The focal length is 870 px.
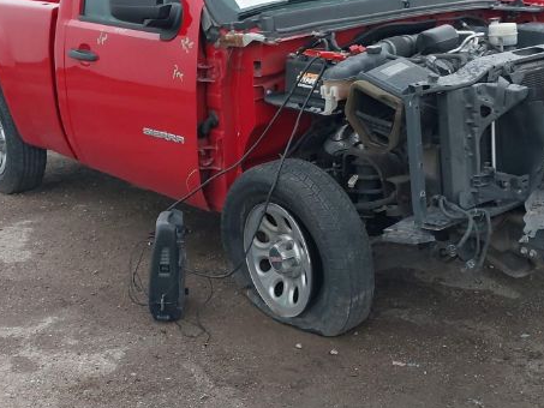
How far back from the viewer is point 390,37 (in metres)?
4.53

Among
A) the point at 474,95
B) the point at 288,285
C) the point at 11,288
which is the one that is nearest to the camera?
the point at 474,95

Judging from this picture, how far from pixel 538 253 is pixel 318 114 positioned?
3.91ft

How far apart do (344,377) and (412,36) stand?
1.77 m

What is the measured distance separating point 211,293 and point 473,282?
4.78ft

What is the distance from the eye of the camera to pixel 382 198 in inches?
169

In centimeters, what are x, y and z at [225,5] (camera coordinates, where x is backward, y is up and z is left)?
(-439, 101, 24)

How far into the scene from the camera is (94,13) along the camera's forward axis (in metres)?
5.23

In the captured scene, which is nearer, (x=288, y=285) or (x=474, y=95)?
(x=474, y=95)

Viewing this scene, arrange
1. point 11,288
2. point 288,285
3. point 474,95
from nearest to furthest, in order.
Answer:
point 474,95, point 288,285, point 11,288

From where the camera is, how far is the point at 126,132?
198 inches

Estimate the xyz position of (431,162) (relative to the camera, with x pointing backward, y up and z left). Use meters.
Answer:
(-3.72, 0.18, -0.68)

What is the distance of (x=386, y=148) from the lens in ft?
12.4

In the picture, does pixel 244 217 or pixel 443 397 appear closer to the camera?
pixel 443 397

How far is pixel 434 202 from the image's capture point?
3.74 m

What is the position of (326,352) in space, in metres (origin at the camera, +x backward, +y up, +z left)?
(-4.12, -0.69, -0.25)

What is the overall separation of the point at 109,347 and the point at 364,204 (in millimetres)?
1409

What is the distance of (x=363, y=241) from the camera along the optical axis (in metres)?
3.97

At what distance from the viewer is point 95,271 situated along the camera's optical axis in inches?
208

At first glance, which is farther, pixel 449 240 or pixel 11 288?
pixel 11 288

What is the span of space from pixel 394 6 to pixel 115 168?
1.97 m

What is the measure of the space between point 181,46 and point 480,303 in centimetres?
206

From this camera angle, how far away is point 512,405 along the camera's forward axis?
3643 mm
